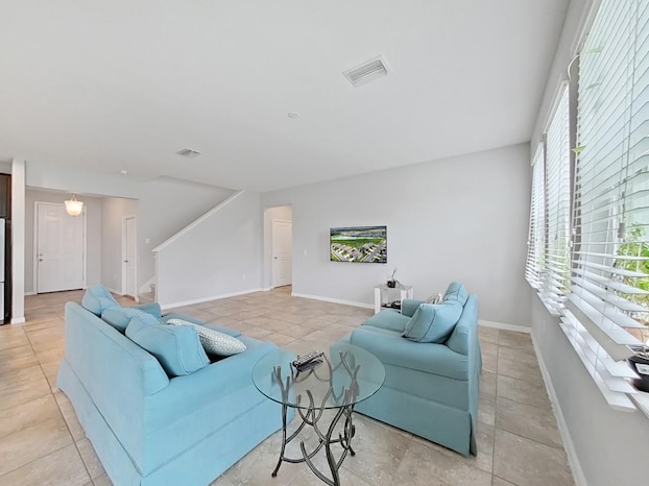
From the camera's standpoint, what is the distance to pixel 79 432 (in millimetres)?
1955

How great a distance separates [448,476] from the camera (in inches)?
61.2

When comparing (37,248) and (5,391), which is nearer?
(5,391)

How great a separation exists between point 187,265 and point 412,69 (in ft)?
18.5

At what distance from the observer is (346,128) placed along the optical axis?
3.30 meters

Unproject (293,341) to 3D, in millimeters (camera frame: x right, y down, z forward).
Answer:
(-415, 1318, 3593)

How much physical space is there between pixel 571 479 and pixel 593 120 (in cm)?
198

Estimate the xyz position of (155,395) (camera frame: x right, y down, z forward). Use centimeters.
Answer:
(-81, 74, 129)

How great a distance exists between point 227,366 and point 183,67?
88.8 inches

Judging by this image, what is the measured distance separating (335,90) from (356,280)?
391cm

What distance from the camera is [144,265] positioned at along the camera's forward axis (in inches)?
244

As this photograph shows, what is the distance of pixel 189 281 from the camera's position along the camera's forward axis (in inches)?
236

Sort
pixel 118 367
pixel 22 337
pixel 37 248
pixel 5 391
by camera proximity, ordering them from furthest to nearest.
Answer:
pixel 37 248 > pixel 22 337 > pixel 5 391 > pixel 118 367

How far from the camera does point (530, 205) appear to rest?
12.5 ft

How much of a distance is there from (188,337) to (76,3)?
2.03m

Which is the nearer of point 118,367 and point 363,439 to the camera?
point 118,367

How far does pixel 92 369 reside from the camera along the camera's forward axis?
1.77 metres

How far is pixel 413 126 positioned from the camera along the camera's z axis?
327 cm

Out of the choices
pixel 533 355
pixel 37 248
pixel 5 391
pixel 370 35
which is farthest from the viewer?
pixel 37 248

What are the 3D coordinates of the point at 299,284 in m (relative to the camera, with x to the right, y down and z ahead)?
(-0.61, 1.01, 6.60)

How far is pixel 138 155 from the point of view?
4.16 metres

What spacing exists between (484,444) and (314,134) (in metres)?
3.41

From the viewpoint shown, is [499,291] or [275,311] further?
[275,311]
